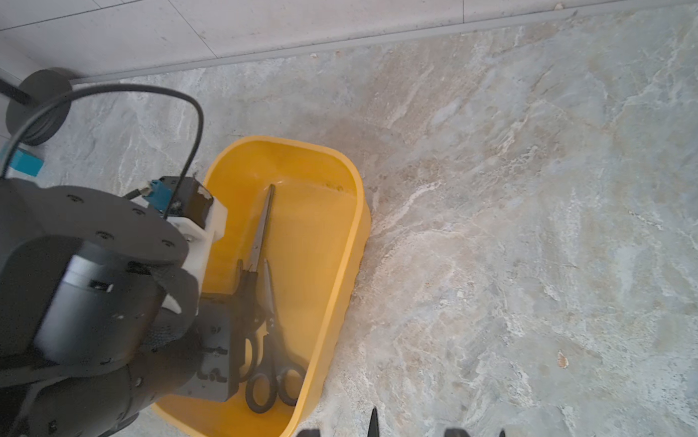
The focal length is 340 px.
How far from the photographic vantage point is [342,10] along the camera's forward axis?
418 mm

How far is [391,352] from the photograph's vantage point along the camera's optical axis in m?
0.303

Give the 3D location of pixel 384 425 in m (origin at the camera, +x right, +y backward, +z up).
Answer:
(0.032, -0.286, -0.173)

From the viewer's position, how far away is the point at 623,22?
0.313 m

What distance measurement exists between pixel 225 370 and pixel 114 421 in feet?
0.235

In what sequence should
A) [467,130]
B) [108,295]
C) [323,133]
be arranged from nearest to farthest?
[108,295], [467,130], [323,133]

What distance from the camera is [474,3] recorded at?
37.8 cm

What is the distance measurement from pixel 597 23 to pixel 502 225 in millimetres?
209

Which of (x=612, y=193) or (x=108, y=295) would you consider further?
(x=612, y=193)

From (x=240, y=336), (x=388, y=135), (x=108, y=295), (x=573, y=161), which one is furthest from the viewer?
(x=388, y=135)

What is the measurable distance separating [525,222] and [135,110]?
1.783 feet

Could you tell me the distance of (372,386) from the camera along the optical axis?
300 mm

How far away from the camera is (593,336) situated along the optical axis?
0.249m

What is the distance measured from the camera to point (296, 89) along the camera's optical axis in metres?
0.435

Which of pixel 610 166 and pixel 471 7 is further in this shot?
pixel 471 7

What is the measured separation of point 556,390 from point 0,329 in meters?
0.328

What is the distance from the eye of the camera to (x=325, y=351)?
0.931ft

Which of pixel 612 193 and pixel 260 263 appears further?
pixel 260 263

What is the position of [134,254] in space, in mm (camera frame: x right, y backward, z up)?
(-90, -152, -15)

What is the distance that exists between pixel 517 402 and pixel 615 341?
9.0 cm

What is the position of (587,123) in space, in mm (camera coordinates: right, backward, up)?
(220, -299, 81)

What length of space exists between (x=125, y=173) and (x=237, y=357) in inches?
14.14

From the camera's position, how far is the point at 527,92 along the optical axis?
328mm
